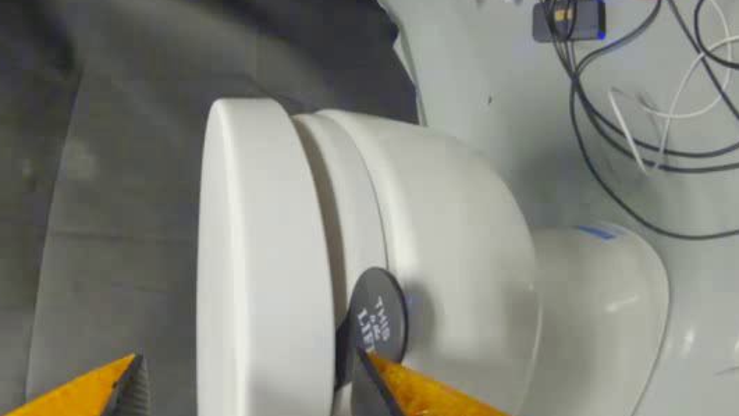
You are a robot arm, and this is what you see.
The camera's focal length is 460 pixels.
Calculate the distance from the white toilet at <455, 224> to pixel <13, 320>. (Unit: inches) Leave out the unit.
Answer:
26.3
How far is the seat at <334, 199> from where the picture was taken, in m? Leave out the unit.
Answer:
0.176
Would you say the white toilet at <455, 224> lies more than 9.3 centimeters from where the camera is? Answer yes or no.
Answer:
yes
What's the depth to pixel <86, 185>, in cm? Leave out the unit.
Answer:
61.0
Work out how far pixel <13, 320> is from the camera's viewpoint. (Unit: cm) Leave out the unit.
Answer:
50.6
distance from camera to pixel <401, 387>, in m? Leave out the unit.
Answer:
0.124
